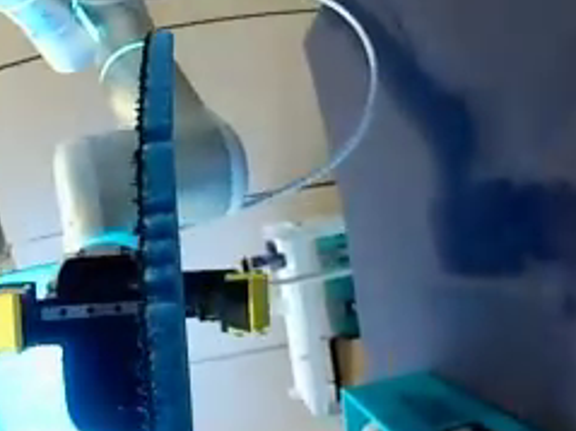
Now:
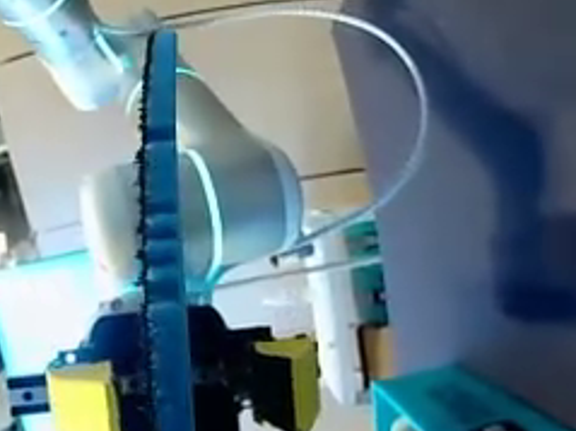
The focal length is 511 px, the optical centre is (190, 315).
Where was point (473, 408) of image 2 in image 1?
[441, 411]
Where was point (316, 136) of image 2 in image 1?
[288, 146]
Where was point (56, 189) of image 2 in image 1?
[31, 201]
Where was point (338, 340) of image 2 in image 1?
[311, 352]
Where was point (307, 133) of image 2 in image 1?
[278, 142]
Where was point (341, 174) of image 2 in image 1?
[312, 187]
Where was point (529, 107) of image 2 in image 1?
[491, 114]
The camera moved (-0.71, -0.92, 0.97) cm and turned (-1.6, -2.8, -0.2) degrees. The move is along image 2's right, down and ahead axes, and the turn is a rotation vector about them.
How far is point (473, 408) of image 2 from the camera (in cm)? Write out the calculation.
Match in image 1: (441, 411)
Lens distortion: too large to triangulate
Depth by eye ≈ 52.8 cm
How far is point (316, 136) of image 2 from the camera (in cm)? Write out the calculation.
Match in image 1: (288, 146)
Lens distortion: too large to triangulate
Depth by eye ≈ 209.5 cm
